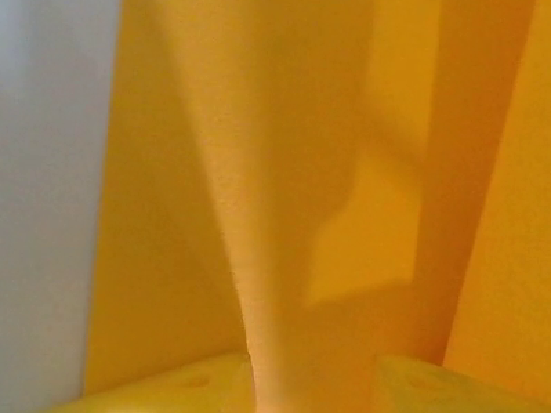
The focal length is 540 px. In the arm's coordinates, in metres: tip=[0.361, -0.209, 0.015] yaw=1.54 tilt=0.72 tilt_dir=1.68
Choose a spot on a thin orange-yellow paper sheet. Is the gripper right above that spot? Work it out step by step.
Thin orange-yellow paper sheet: pixel (289, 214)
Where the gripper would land: (310, 380)
Offset right in the image ≈ -0.005 m
Offset up in the image ≈ 0.033 m
Image right, in the arm's axes = (cos(yaw), sin(yaw)) = (cos(1.54), sin(1.54)) = (0.031, 1.000)
Image up, in the arm's axes = (-sin(yaw), cos(yaw)) = (-1.000, 0.031)
Move = offset right × image right + offset up × image up = -0.005 × (0.031, 1.000) + 0.033 × (-1.000, 0.031) = (-0.033, -0.004) m
Target = tip + move = (0.361, -0.209) + (-0.033, -0.004) = (0.328, -0.213) m
Length of the move = √((-0.033)² + (-0.004)²) = 0.033 m
Lined up (within 0.02 m)? 0.033 ≥ 0.02, so no
